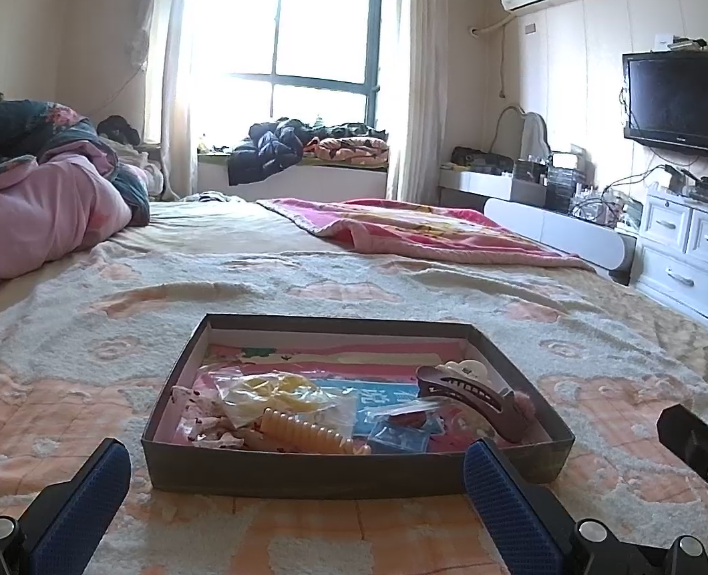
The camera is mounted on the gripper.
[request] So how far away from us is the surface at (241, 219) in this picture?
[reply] 126.4 centimeters
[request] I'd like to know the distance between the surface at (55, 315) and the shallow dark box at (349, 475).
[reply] 46.1 centimeters
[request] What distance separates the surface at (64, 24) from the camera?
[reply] 197.2 centimeters
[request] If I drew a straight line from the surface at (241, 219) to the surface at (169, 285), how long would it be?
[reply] 73.3 centimeters
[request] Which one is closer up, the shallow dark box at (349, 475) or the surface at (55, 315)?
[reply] the shallow dark box at (349, 475)
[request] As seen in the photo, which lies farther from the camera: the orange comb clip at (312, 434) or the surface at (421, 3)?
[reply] the surface at (421, 3)
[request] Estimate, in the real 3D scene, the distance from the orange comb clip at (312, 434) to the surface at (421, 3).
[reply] 331.3 centimeters
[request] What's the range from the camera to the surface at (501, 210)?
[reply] 241.2 centimeters
